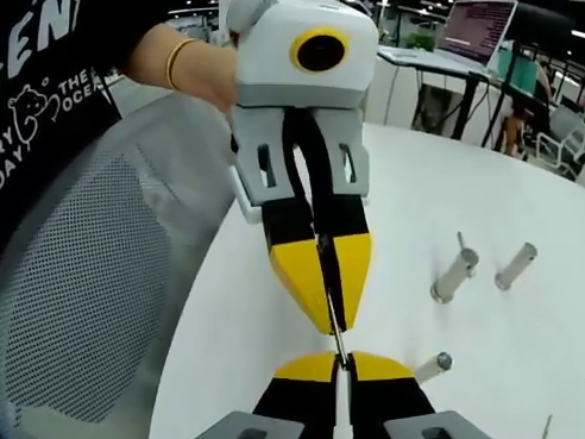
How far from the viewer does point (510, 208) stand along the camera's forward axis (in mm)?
306

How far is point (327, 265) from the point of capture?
0.12m

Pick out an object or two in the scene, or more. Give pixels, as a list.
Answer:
- thin cotter pin [338, 333]
- office chair [90, 295]

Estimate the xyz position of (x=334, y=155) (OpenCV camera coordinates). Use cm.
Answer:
(2.2, -3.5, 13.4)

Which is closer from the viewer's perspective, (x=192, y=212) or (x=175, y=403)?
(x=175, y=403)

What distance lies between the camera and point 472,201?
317 mm

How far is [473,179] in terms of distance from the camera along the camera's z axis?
36.3 centimetres

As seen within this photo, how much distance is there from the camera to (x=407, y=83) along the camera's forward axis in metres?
1.38

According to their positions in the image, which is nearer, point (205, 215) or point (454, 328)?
point (454, 328)

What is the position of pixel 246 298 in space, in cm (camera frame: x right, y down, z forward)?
(-4.5, 7.3, 22.7)

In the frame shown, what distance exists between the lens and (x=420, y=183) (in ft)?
1.14

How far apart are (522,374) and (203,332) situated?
0.32m

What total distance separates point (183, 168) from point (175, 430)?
0.28m

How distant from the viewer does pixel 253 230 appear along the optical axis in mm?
290

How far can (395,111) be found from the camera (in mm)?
1573

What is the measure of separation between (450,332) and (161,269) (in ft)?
1.02

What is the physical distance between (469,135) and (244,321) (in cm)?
213.0

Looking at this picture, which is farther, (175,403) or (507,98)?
(507,98)
